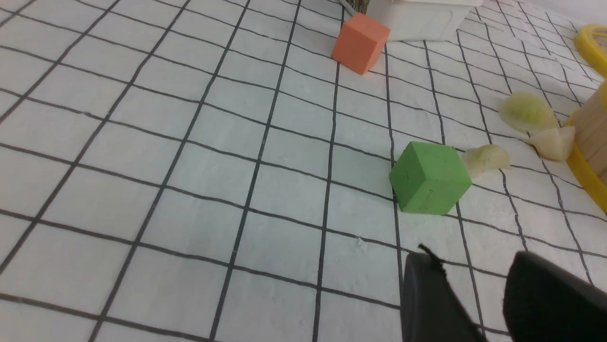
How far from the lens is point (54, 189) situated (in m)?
0.222

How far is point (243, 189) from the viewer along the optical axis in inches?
10.26

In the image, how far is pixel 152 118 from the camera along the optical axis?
27.8cm

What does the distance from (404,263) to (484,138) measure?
18.7 cm

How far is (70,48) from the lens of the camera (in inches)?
11.83

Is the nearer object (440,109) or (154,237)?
(154,237)

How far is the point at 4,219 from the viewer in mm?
202

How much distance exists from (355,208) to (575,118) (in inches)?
10.92

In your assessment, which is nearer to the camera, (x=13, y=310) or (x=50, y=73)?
(x=13, y=310)

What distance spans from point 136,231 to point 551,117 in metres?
0.397

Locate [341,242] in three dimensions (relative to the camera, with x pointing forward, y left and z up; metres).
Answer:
(0.255, -0.021, -0.039)

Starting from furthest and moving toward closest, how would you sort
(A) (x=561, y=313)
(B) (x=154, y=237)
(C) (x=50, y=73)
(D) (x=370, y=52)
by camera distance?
(D) (x=370, y=52) → (C) (x=50, y=73) → (B) (x=154, y=237) → (A) (x=561, y=313)

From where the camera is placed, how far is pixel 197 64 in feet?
1.091

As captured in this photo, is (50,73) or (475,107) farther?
(475,107)

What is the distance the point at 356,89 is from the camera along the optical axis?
1.251 feet

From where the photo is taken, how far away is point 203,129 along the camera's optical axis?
0.286m

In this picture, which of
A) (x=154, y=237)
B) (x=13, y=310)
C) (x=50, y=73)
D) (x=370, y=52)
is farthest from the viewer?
(x=370, y=52)

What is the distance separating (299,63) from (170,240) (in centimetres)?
21.6

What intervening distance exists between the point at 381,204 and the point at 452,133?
13.3 centimetres

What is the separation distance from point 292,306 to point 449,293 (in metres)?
0.135

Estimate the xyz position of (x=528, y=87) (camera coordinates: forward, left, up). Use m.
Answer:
(0.500, -0.258, 0.103)

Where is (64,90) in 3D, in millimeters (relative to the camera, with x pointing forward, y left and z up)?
(271, 153, 54)

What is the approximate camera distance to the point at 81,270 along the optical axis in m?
0.197
